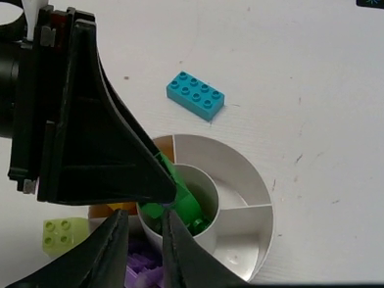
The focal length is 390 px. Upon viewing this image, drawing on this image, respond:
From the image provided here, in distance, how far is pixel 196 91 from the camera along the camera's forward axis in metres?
0.459

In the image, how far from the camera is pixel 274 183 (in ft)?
1.368

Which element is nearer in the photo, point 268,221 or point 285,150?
point 268,221

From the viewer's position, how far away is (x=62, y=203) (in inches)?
8.40

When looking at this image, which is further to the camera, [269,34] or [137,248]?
[269,34]

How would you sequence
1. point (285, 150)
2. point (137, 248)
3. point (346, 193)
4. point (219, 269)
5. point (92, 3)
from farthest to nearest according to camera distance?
1. point (92, 3)
2. point (285, 150)
3. point (346, 193)
4. point (137, 248)
5. point (219, 269)

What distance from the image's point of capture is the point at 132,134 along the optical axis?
0.222 meters

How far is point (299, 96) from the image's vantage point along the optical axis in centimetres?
47.6

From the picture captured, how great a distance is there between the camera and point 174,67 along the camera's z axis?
505mm

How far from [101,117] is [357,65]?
0.393 metres

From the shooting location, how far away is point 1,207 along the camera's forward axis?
40.6 centimetres

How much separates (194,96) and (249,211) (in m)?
0.189

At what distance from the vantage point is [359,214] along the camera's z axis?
0.398m

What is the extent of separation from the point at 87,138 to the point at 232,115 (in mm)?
274

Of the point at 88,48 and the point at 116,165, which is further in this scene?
the point at 116,165

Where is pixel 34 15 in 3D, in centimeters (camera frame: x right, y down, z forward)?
(-7.5, -6.2, 18.3)

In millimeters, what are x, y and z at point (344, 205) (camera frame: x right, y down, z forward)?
(156, 64, 404)

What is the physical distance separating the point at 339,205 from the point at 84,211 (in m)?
0.268

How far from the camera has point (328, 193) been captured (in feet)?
1.346

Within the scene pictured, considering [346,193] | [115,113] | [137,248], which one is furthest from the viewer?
[346,193]

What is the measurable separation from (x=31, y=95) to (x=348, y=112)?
0.379m

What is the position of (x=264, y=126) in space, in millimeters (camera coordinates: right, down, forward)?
(84, -19, 455)

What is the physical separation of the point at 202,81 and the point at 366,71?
0.661 feet
